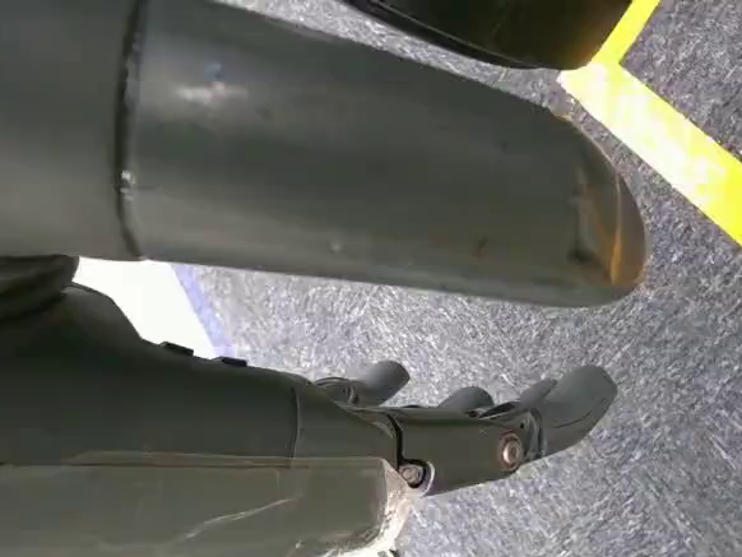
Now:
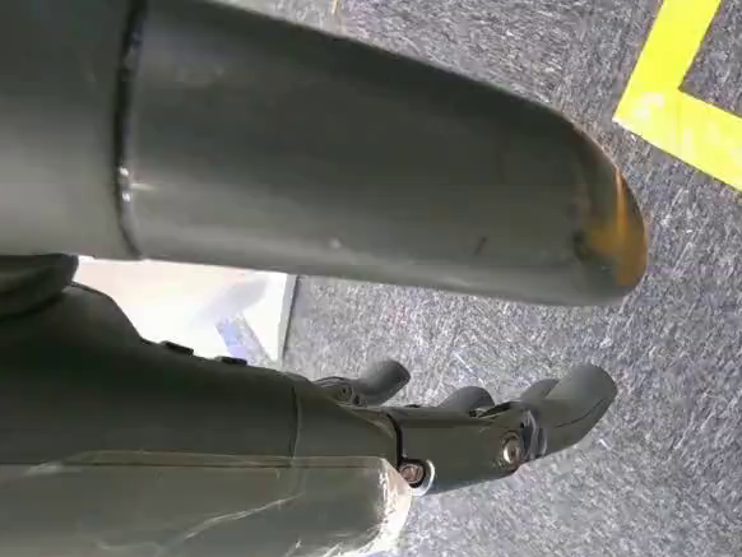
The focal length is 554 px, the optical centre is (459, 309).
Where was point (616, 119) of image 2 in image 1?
[560, 80]
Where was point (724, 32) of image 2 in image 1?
[667, 18]
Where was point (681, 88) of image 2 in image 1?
[622, 63]
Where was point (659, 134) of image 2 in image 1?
[596, 103]
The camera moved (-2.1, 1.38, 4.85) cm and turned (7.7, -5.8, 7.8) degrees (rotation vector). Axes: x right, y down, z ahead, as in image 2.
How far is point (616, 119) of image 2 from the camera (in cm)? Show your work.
Same point in image 1: (560, 80)
Lens distortion: small
With the camera's turn undone = (560, 80) rotated by (-7.7, 5.8, -7.8) degrees = (586, 144)
Disparity in x = 586 - 616 = -30 px
Pixels from centre = 586 - 459 = 127 px
Depth = (focal length * move right - pixels from centre * move ahead) / disparity = (554 * (-2.1) - 127 * 4.85) / (-30) = (-1163.4 - 615.95) / (-30) = -1779.35 / (-30) = 59.3 cm
